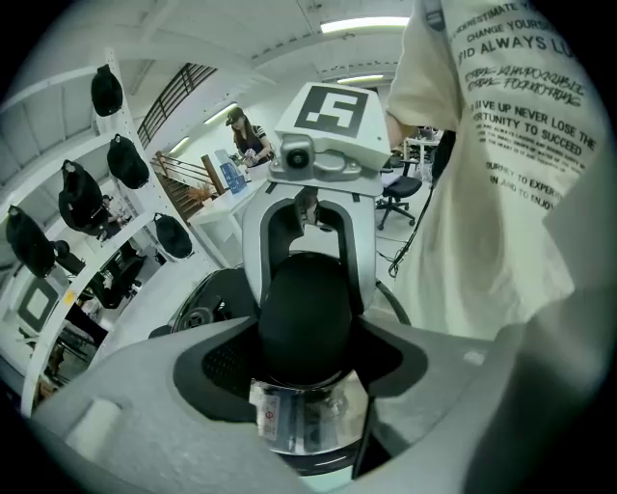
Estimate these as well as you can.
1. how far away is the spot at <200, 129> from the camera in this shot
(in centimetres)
About 302.3cm.
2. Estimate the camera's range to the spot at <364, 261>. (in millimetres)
About 99mm.
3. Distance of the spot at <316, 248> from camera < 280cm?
Yes.
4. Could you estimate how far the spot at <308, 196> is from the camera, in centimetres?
About 12.8cm.
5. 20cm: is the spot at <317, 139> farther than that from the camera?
No.
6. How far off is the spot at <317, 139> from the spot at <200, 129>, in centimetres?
About 534.3cm.
